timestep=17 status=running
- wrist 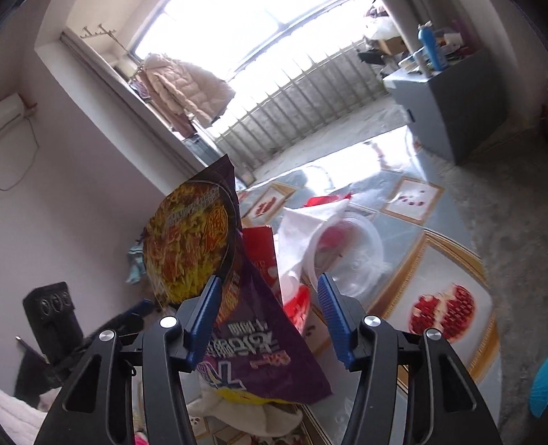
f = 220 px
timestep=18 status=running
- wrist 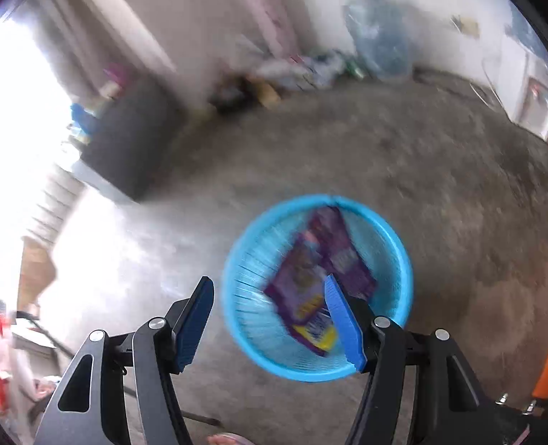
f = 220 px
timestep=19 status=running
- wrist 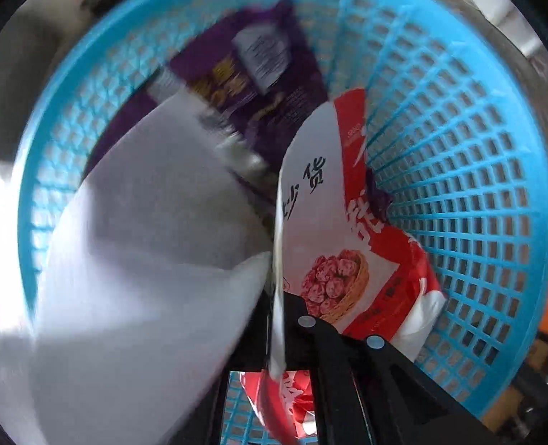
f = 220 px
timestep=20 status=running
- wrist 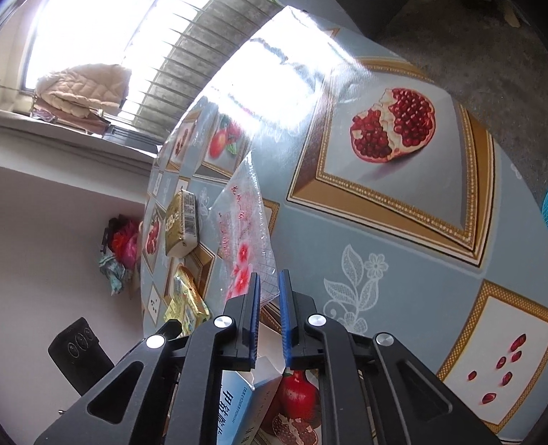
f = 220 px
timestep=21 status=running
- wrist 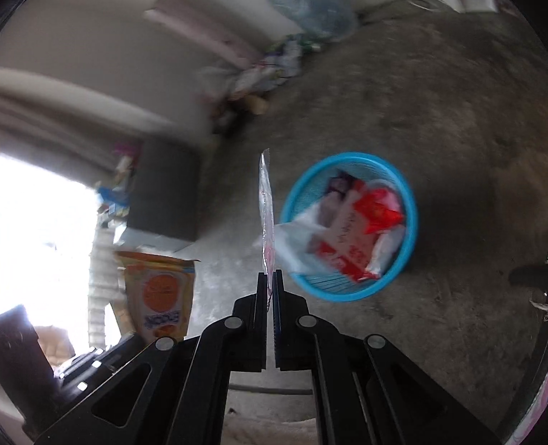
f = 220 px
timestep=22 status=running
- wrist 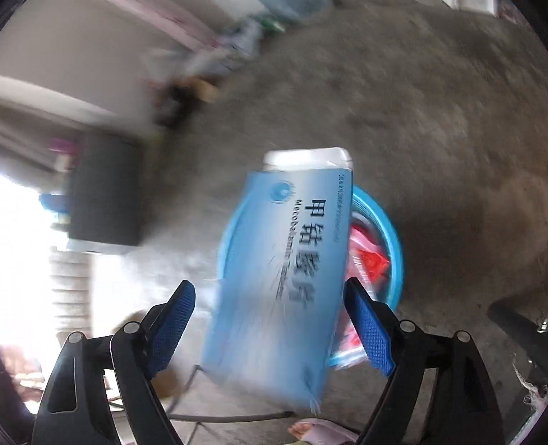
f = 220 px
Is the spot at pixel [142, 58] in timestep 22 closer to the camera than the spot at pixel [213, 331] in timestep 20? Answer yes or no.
no
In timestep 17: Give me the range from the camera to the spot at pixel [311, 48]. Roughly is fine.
~160cm
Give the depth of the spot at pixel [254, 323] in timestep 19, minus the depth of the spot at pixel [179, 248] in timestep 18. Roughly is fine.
-59cm
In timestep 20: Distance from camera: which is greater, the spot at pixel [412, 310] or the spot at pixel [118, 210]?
the spot at pixel [118, 210]
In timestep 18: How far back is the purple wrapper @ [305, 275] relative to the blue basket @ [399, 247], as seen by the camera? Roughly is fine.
~6cm
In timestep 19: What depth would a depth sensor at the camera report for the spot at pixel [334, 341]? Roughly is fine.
~7cm
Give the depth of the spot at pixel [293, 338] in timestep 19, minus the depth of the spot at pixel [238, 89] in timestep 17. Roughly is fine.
-195cm
